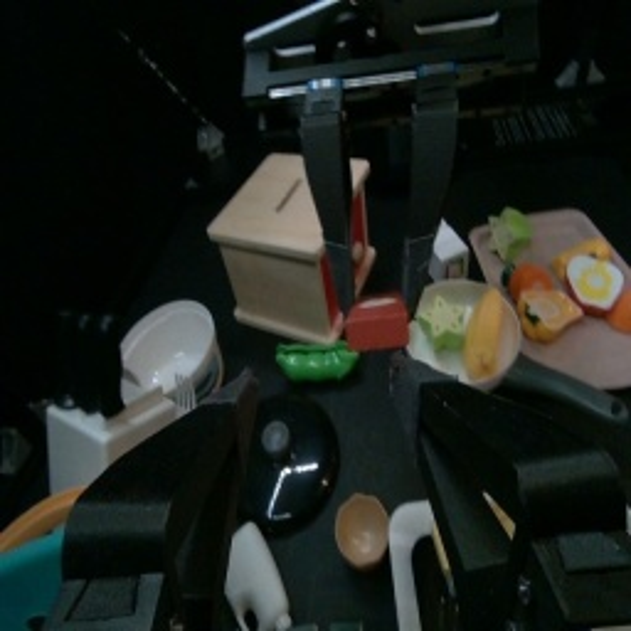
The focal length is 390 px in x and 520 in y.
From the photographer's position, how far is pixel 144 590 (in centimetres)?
6.8

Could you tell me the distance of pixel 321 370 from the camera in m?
0.476

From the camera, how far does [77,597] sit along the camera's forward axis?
0.221ft

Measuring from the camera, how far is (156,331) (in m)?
0.553

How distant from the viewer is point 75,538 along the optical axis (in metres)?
0.069

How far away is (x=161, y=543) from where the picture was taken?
0.068 meters

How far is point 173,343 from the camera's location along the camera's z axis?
0.558 meters

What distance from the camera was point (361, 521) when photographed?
1.165 ft

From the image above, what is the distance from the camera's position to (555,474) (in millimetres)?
72
